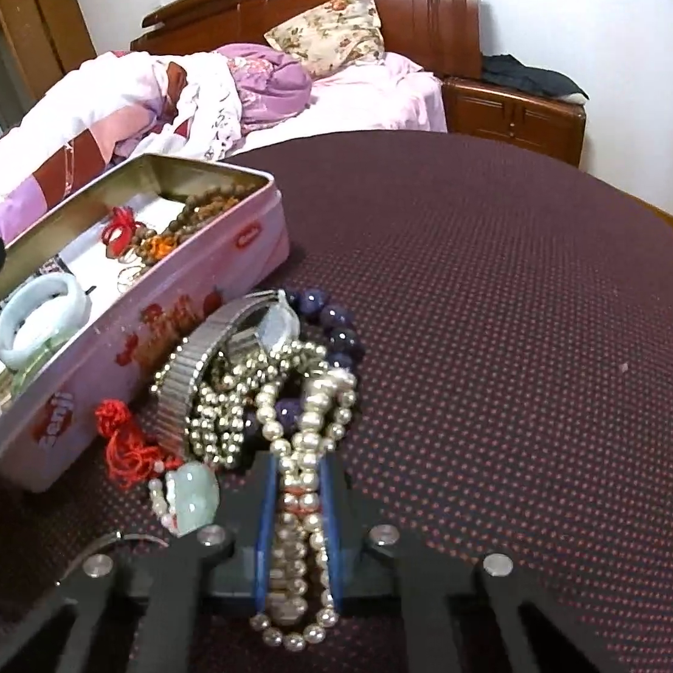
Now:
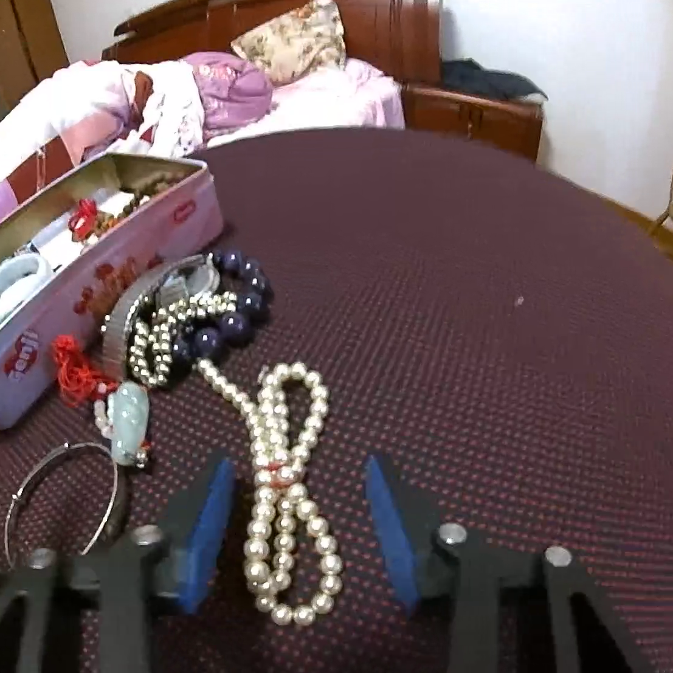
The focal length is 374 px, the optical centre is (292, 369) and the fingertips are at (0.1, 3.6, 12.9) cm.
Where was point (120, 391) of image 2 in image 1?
[183, 474]
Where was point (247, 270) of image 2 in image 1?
[330, 318]
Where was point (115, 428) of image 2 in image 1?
[179, 519]
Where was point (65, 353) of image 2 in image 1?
[113, 424]
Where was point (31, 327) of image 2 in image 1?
[65, 386]
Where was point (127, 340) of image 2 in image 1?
[189, 411]
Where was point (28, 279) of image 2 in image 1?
[57, 303]
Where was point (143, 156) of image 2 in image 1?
[186, 159]
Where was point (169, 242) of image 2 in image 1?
[230, 274]
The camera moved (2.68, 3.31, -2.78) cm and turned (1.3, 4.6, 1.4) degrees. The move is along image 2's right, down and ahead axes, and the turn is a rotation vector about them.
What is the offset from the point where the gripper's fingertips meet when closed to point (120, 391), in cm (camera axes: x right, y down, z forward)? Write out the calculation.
In image 1: (183, 474)
Lens distortion: noticeable, but triangulation still works here
Without the rotation = (183, 474) rotated by (-1.3, -4.6, -1.4) degrees = (152, 489)
Shift in y = 489 − 391 = 98 px
Pixels from centre = 489 − 369 = 120 px
Depth = (focal length × move down − pixels from centre × move ahead) ÷ shift = (374 × 3.31 − 120 × (-2.78)) ÷ 98 = (1237.94 − (-333.6)) ÷ 98 = 1571.54 ÷ 98 = 16.0 cm
Right of the camera ≈ -7.9 cm
Down from the camera ≈ 1.0 cm
Offset = (right, down, depth) − fingertips = (-7.9, 1.0, 16.0) − (0.1, 3.6, 12.9) = (-8.0, -2.6, 3.1) cm
Between the fingers? no
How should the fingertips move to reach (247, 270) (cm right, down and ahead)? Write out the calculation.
In image 1: (330, 318)
Lens distortion: small
Without the rotation = (330, 318) rotated by (-1.3, -4.6, -1.4) degrees = (299, 326)
Shift in y = 326 − 270 = 56 px
Pixels from centre = 326 − 369 = -43 px
Depth = (focal length × move down − pixels from centre × move ahead) ÷ shift = (374 × 3.31 − (-43) × (-2.78)) ÷ 56 = (1237.94 − 119.54) ÷ 56 = 1118.4 ÷ 56 = 20.0 cm
Right of the camera = (x − centre x) × depth ÷ focal length = (247 − 292) × 20.0 ÷ 374 = -2.4 cm
Down from the camera = (y − centre y) × depth ÷ focal length = (270 − 369) × 20.0 ÷ 374 = -5.3 cm
Offset = (right, down, depth) − fingertips = (-2.4, -5.3, 20.0) − (0.1, 3.6, 12.9) = (-2.5, -8.9, 7.1) cm
Between the fingers? no
